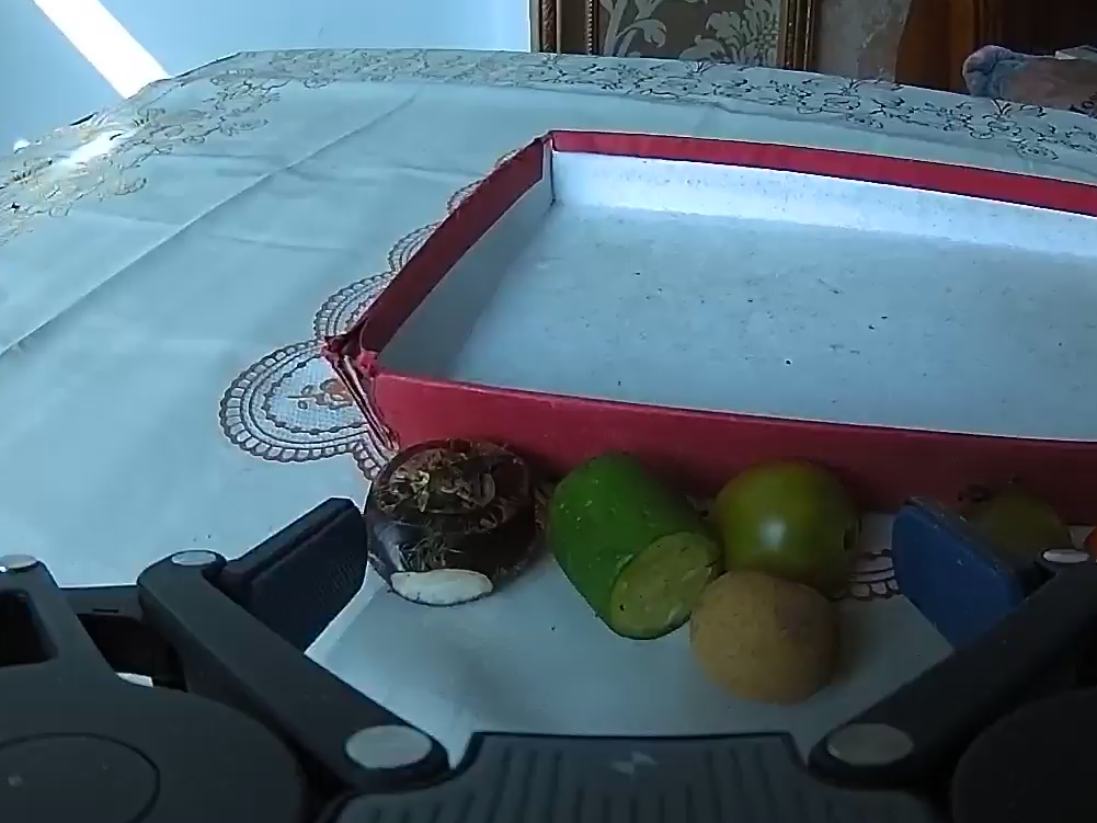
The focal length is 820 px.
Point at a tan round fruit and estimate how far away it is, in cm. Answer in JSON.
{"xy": [762, 635], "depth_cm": 14.9}
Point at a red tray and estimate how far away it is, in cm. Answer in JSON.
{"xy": [858, 446], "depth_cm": 18.6}
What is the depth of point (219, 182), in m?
0.410
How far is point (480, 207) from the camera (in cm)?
30.5
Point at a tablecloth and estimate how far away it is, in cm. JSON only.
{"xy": [93, 282], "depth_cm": 30.9}
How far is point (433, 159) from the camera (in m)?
0.439
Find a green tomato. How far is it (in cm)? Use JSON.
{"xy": [787, 525], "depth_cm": 17.1}
